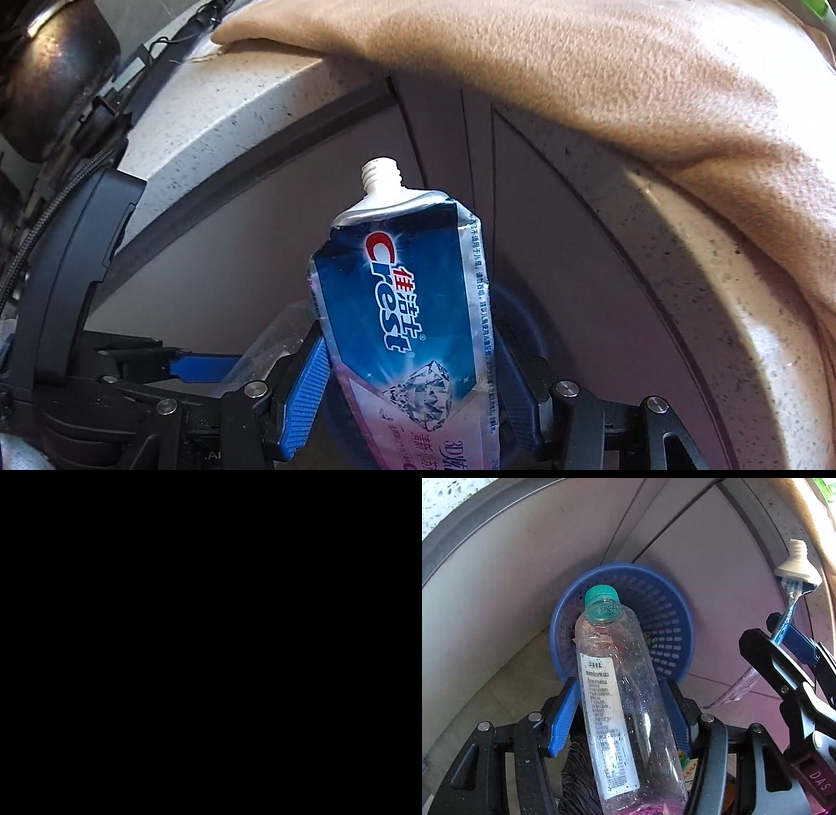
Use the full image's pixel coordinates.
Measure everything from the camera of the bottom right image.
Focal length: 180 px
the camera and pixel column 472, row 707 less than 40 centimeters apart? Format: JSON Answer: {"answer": false}
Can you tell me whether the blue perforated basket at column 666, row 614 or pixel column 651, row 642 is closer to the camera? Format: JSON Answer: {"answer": "blue perforated basket at column 666, row 614"}
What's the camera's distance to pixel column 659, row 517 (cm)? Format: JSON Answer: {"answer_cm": 22.6}
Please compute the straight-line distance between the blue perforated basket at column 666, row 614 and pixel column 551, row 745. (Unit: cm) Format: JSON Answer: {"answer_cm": 33.6}
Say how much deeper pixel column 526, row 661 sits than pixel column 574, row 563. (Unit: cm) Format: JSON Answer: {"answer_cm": 42.5}
